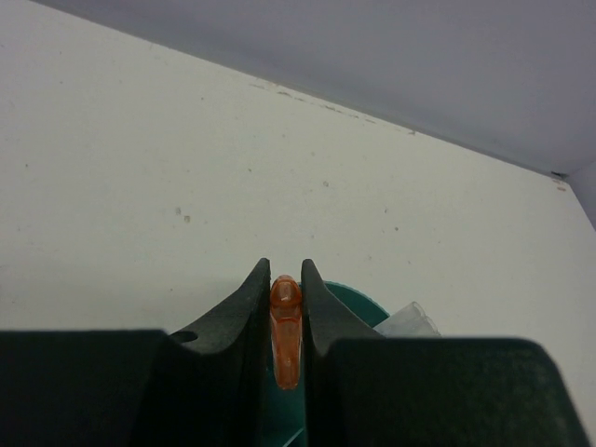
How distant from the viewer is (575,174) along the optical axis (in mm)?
817

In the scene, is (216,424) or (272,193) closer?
(216,424)

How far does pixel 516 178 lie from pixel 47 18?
2.492 ft

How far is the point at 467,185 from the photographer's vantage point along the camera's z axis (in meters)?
0.597

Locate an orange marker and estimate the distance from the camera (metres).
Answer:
[286,328], 0.140 metres

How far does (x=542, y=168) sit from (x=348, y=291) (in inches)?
29.16

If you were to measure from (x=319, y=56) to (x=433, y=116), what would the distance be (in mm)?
241

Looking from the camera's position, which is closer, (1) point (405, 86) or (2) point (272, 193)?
(2) point (272, 193)

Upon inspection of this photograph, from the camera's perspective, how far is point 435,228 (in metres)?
0.502

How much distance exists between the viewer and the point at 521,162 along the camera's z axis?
0.762 metres

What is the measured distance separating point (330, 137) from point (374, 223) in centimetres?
13.8

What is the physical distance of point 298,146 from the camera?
1.518ft

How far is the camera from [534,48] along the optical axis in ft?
1.769

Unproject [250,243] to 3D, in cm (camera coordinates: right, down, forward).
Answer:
(-5.3, 1.7, 36.1)

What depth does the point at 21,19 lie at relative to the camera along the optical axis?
37.4 centimetres

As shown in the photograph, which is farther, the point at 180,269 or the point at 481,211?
the point at 481,211

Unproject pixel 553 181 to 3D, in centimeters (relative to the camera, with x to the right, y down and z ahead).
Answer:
(52.8, -9.5, 75.8)

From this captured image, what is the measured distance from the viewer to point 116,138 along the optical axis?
1.159 feet
